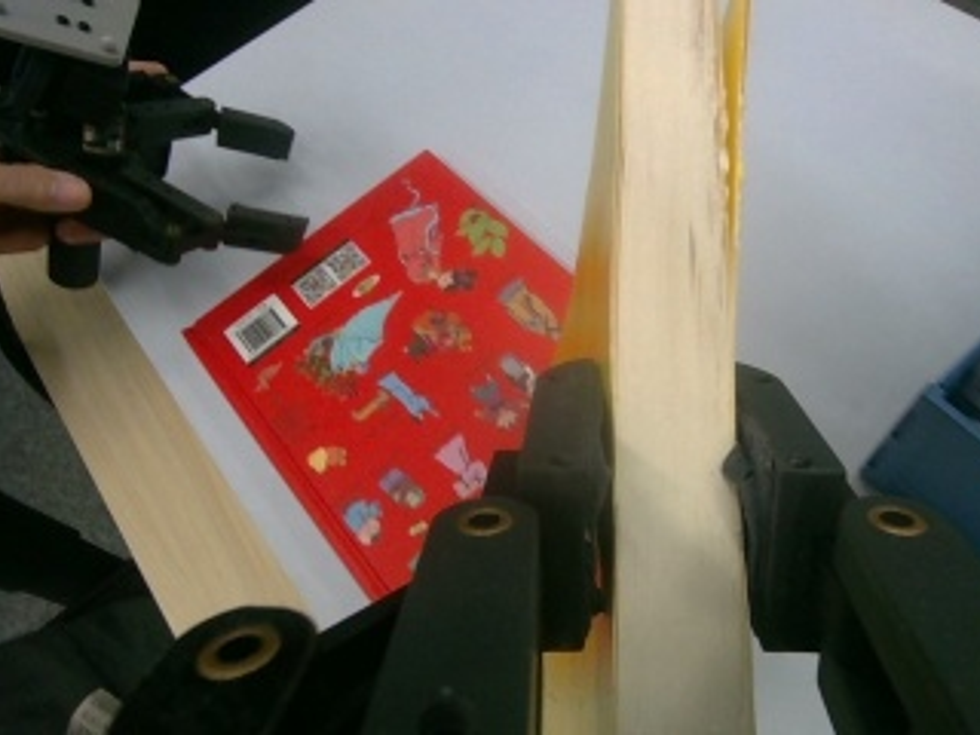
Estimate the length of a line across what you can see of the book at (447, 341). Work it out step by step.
Physical span ≈ 17.4 cm
Edge pixels: (280, 467), (554, 261)
Span in the image = √((554 - 280)² + (467 - 261)²) = 343 px
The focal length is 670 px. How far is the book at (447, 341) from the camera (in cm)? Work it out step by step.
Distance from the camera = focal length · physical span / span in the image = 670 · 17.4 / 343 = 34.0 cm
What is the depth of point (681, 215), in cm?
9.7
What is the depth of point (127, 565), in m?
0.544
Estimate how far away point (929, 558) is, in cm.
6.3
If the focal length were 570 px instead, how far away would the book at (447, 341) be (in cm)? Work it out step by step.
Distance from the camera = focal length · physical span / span in the image = 570 · 17.4 / 343 = 28.9 cm
